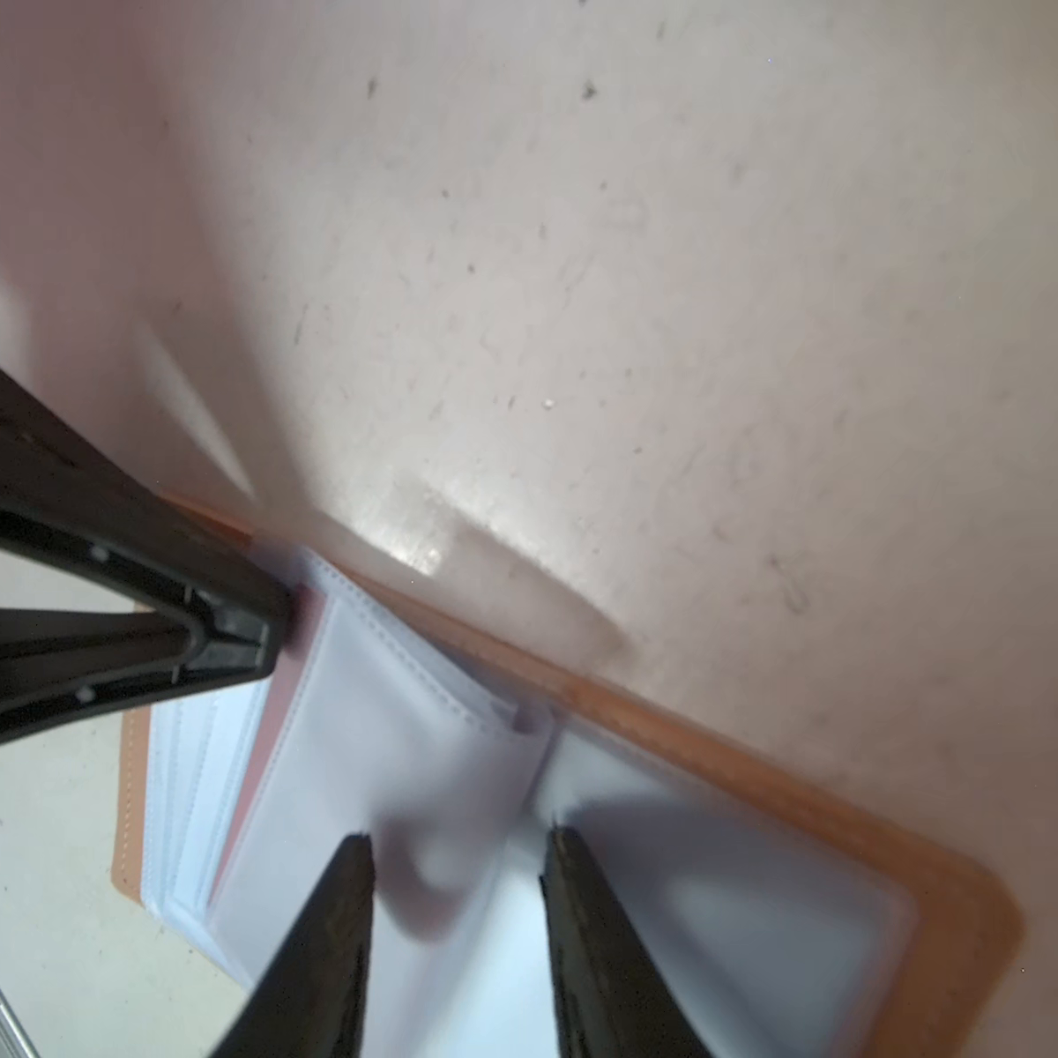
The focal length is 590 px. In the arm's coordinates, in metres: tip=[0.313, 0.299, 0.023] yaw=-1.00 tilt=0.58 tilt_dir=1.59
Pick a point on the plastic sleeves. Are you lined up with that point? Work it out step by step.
Plastic sleeves: at (435, 733)
Spot straight below the gripper: (481, 833)
Gap right in the picture ~ -0.008 m
Gap up in the picture ~ 0.016 m
Picture right, in the arm's axes = (cos(yaw), sin(yaw)) = (cos(-1.00), sin(-1.00)) = (0.540, -0.841)
Picture up, in the arm's axes = (-sin(yaw), cos(yaw)) = (0.841, 0.540)
Move = gap right * picture right + gap up * picture up = -0.008 * (0.540, -0.841) + 0.016 * (0.841, 0.540) = (0.009, 0.015) m
Target = tip + move = (0.313, 0.299) + (0.009, 0.015) = (0.322, 0.314) m
Distance to move = sqrt(0.009**2 + 0.015**2) = 0.017 m
Lined up (within 0.02 m)? 0.017 < 0.02, so yes
